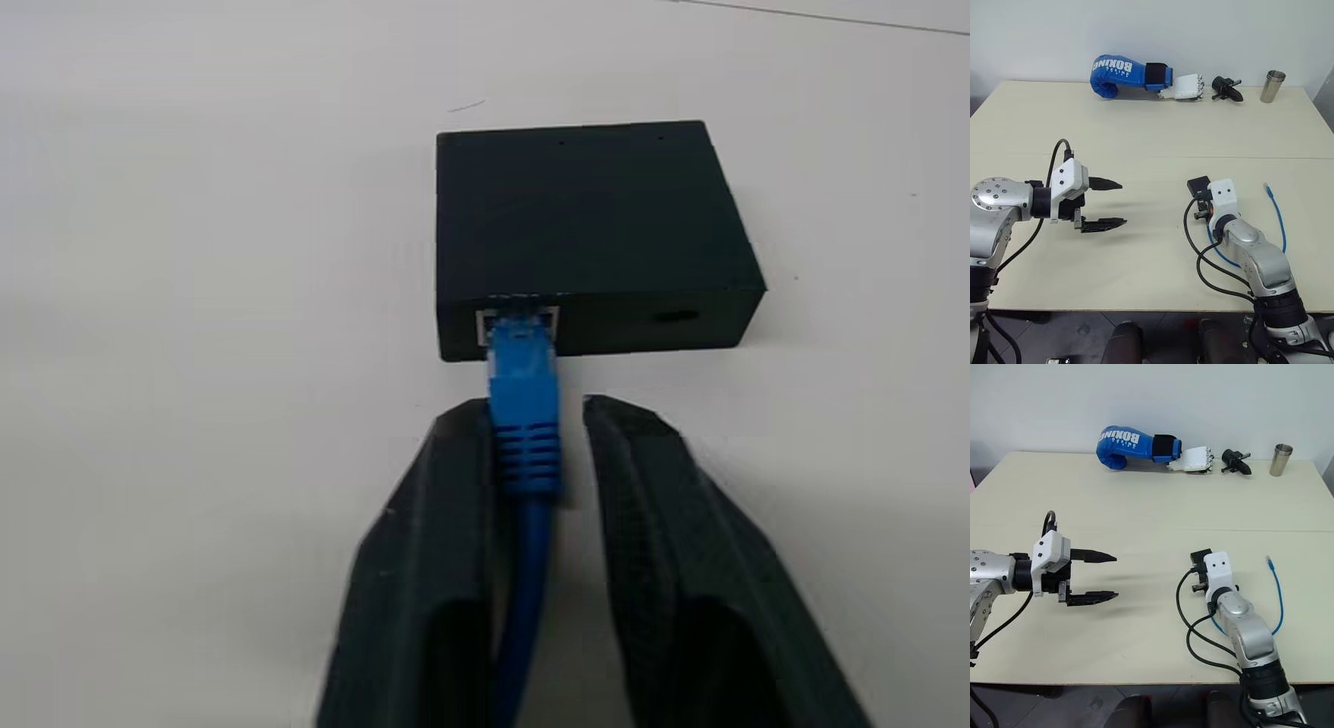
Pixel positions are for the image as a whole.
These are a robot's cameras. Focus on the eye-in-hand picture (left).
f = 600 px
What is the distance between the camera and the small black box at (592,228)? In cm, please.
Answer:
approx. 10.4 centimeters
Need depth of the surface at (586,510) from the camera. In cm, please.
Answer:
approx. 9.5 centimeters
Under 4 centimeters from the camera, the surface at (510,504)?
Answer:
no
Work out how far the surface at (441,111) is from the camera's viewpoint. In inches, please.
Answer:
approx. 6.0 inches
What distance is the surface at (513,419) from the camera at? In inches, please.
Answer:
approx. 3.4 inches
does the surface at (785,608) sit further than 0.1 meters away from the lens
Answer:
no
